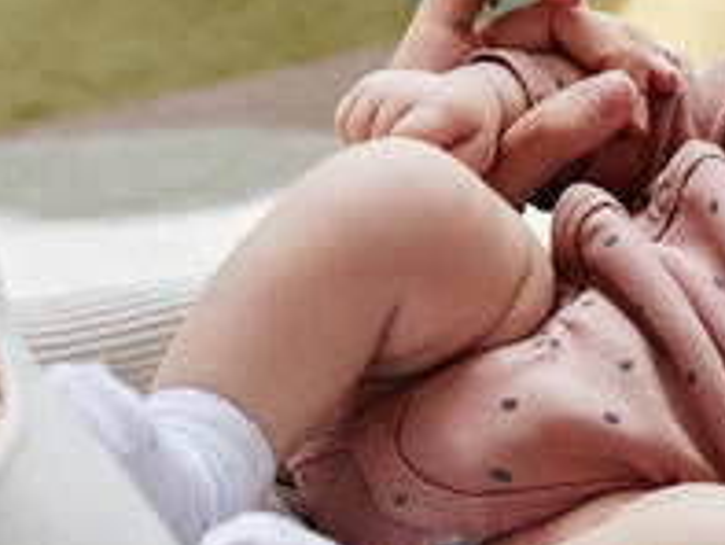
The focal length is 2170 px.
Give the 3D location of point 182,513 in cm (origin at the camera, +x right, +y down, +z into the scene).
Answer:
(-7, 9, 82)

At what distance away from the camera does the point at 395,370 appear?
0.95 m

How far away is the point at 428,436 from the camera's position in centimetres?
91

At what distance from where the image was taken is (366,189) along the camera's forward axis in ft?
2.96

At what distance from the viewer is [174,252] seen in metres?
1.58

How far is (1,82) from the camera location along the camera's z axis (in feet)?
5.63

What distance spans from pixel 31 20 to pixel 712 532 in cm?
106

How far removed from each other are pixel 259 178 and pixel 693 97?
0.58 metres

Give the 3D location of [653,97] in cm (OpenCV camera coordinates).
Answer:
(14, -9, 107)

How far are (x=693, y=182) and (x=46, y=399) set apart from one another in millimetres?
444

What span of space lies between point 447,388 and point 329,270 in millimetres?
79

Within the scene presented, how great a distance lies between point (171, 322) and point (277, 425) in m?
0.10

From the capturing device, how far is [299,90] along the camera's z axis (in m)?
1.67

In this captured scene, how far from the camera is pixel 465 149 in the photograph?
3.21 ft

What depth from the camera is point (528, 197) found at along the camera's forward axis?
101cm

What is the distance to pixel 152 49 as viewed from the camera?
5.66 ft

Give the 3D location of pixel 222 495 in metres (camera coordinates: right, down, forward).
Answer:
(-0.05, 0.09, 0.84)
